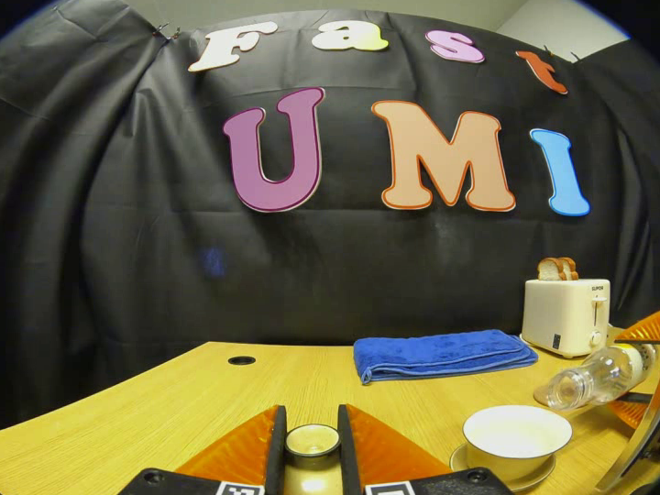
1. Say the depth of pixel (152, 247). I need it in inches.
About 23.7 inches.
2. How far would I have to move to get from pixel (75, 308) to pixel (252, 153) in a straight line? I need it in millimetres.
The distance is about 561 millimetres.
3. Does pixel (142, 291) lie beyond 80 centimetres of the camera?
no
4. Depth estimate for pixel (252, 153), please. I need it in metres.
0.651 metres.
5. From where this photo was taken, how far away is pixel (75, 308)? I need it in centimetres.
Approximately 42.1 centimetres.
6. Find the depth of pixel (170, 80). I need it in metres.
The camera is 0.662 metres from pixel (170, 80).
